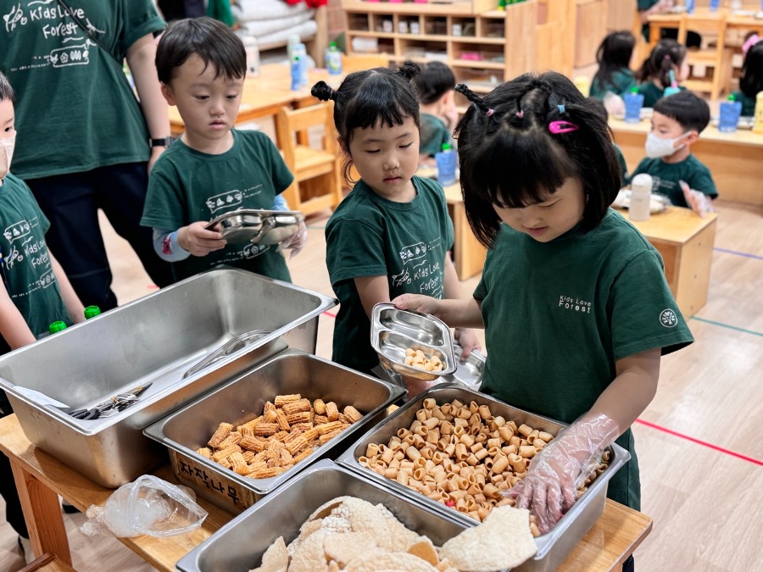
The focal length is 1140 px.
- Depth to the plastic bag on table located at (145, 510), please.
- approximately 1.545 m
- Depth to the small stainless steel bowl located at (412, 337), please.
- approximately 1.714 m
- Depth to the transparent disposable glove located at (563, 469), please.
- approximately 1.428 m
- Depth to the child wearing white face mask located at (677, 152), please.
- approximately 3.497 m
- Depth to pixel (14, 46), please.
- approximately 2.288 m
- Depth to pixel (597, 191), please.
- approximately 1.458 m
